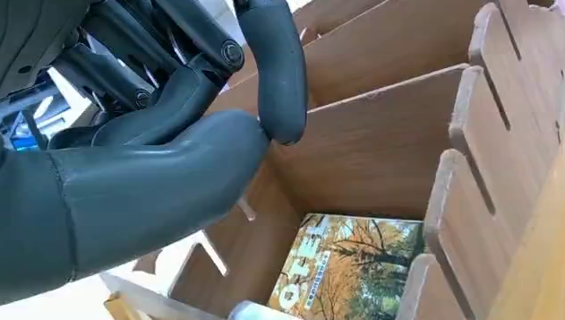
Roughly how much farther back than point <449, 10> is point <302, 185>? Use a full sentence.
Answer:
Point <302, 185> sits deeper in the scene than point <449, 10>, by 0.9 inches.
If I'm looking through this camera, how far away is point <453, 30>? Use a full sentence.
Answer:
Looking through the camera, point <453, 30> is about 5.6 inches away.
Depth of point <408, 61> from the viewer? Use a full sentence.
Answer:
The range from the camera to point <408, 61> is 6.3 inches.
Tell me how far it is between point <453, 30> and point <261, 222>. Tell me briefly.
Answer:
Straight-line distance, point <453, 30> to point <261, 222>: 4.2 inches.
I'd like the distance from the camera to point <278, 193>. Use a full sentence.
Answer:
From the look of it, point <278, 193> is 6.8 inches from the camera.
